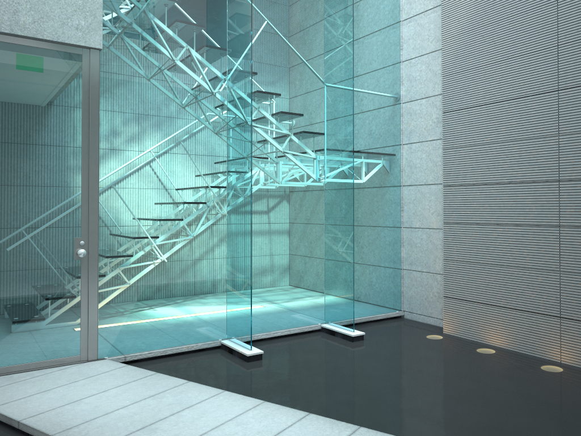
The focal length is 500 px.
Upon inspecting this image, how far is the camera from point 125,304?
134 inches

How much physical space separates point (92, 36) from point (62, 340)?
1970 millimetres

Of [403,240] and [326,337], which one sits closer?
[326,337]

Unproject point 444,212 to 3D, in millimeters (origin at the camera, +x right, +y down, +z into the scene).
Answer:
(1300, 97, 4242)

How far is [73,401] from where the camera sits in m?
2.59

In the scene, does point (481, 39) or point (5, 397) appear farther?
point (481, 39)

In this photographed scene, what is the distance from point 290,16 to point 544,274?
2.80 m

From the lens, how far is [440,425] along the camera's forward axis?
2.44 meters

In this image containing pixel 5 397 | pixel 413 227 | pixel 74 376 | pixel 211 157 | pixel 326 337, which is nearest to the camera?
pixel 5 397

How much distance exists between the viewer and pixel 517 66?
3713 mm

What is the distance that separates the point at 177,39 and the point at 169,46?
84mm

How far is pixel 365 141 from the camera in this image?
15.2 ft

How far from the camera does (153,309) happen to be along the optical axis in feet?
11.5

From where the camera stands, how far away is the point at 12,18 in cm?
304

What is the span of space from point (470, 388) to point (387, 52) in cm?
313

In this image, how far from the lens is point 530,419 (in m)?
2.50

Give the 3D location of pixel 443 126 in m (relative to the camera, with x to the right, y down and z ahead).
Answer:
(1.30, -0.63, 4.27)

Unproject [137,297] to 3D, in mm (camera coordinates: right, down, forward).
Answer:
(-1050, 667, 3455)

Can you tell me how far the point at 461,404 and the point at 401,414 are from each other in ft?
1.23

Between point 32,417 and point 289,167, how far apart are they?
2.52m

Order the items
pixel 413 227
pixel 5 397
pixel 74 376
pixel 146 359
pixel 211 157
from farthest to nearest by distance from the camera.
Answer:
pixel 413 227 → pixel 211 157 → pixel 146 359 → pixel 74 376 → pixel 5 397

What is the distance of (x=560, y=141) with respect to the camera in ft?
11.3
